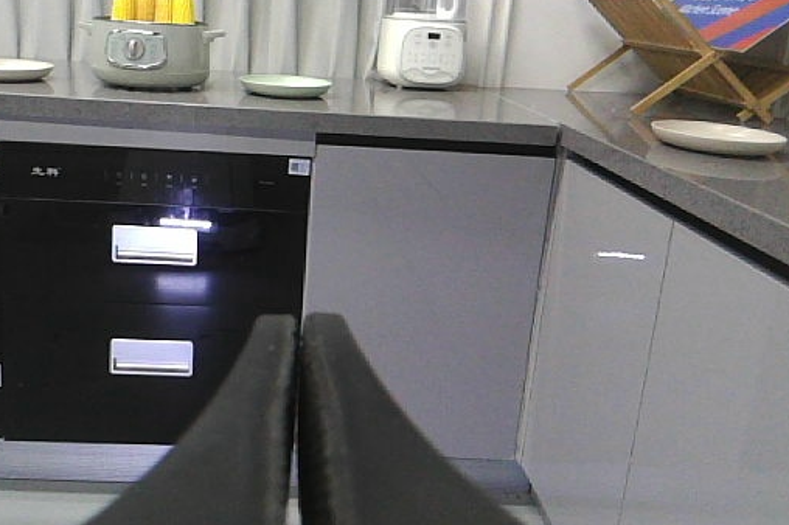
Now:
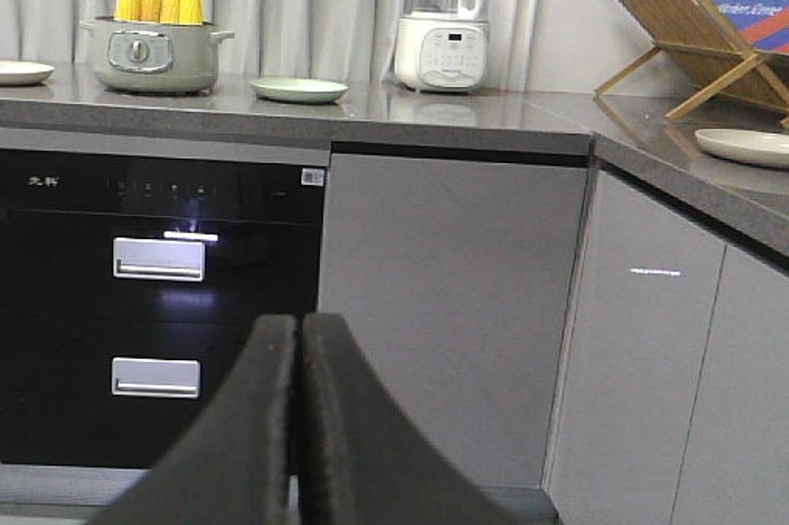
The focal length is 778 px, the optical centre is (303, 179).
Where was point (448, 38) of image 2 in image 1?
[427, 37]
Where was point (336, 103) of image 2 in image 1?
[321, 98]
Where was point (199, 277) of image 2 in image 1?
[193, 261]
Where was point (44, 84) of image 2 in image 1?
[43, 81]
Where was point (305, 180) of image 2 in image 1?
[292, 170]
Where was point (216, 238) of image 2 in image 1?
[209, 225]
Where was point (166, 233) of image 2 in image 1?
[162, 221]
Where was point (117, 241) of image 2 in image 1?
[115, 228]
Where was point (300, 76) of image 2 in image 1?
[287, 73]
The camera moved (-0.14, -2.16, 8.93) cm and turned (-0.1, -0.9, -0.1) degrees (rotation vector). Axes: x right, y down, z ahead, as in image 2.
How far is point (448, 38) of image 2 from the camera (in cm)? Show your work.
In image 1: (427, 37)
Lens distortion: small
With the camera's turn undone = (427, 37) rotated by (0.1, 0.9, 0.1) degrees = (440, 35)
Shift in x = 440 - 448 = -8 px, too small to triangulate
Depth ≈ 173.1 cm
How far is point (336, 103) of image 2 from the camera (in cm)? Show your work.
In image 1: (321, 98)
Lens distortion: small
With the camera's turn undone = (321, 98) rotated by (0.1, 0.9, 0.1) degrees = (333, 97)
Shift in y = 97 - 103 = -6 px, too small to triangulate
Depth ≈ 153.0 cm
